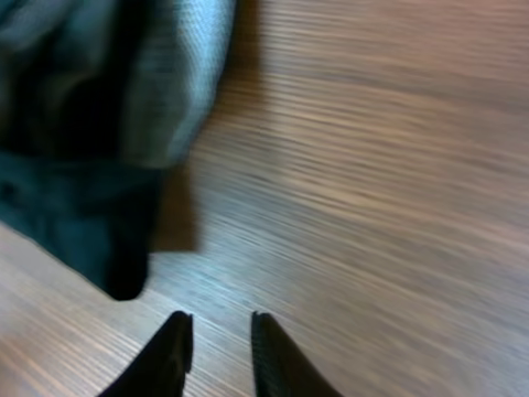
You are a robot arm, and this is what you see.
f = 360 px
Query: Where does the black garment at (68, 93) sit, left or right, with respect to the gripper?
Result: left
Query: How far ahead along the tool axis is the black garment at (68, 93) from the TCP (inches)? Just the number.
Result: 4.2
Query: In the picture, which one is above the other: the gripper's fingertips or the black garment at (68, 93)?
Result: the black garment at (68, 93)
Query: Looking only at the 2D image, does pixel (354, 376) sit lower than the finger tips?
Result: yes
